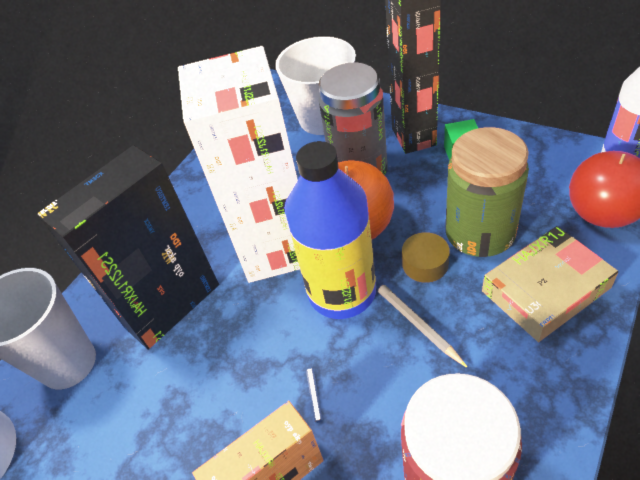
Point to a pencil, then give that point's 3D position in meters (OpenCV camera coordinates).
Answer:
(419,323), at (0.088, 0.074, 0.508)

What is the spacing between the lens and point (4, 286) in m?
0.492

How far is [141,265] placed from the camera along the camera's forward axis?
1.582 feet

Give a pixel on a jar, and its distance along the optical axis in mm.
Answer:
(460,431), 358 mm

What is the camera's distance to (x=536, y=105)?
63.03 inches

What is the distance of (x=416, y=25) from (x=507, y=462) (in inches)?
15.29

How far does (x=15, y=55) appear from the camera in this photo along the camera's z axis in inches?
85.98

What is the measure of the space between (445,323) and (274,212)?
0.182 metres

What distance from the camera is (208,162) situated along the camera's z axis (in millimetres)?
450

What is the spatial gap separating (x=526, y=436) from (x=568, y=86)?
143.6 cm

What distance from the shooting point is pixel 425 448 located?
0.355 metres

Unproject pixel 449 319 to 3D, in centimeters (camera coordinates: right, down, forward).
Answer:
(11.6, 7.1, 51.6)

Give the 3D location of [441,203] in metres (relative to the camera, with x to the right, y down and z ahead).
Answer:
(0.128, -0.038, 0.605)

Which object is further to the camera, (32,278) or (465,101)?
(465,101)

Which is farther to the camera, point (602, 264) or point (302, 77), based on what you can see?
point (302, 77)

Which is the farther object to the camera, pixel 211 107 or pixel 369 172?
pixel 369 172

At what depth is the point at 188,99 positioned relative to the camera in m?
0.433

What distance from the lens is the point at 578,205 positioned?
53.8 cm

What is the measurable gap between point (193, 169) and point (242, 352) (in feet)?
0.872
